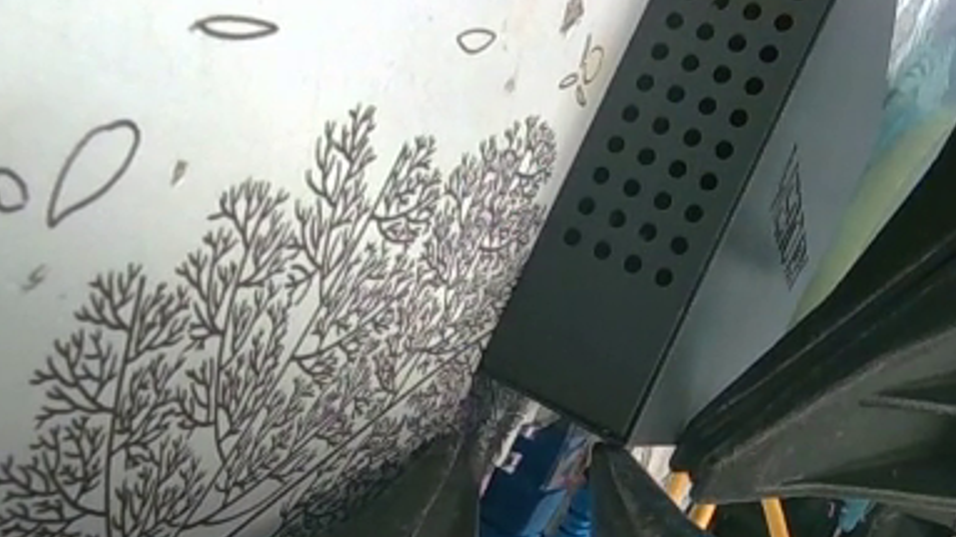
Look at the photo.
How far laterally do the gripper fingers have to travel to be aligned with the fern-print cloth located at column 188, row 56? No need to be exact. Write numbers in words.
two centimetres left

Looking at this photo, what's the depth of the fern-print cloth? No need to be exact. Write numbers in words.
seven centimetres

